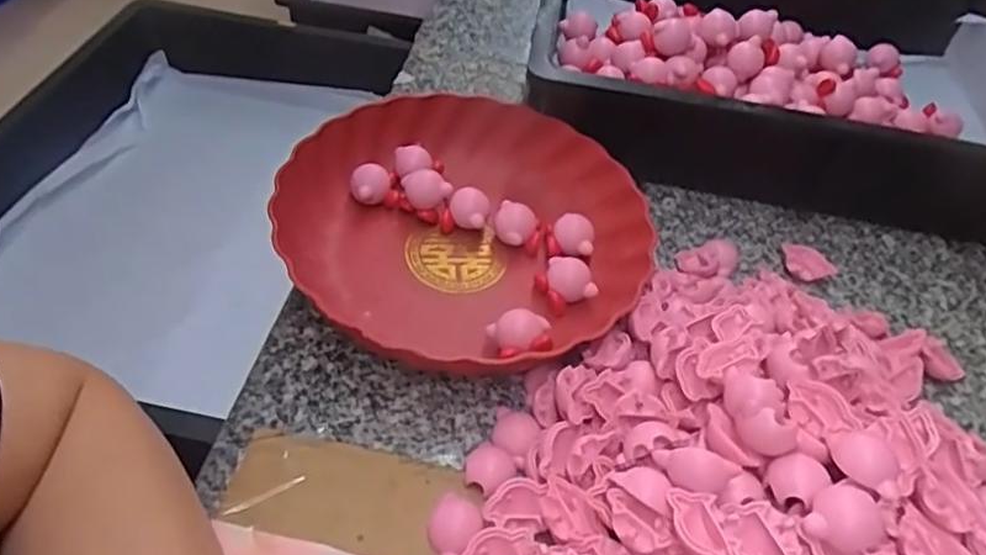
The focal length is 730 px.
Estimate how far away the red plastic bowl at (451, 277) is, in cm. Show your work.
Edges: (270, 232), (655, 232)
Actual size: about 26.1 cm
Apparent size = 655 - 270 = 385 px
Depth = focal length * actual size / apparent size = 730 * 26.1 / 385 = 49.5 cm
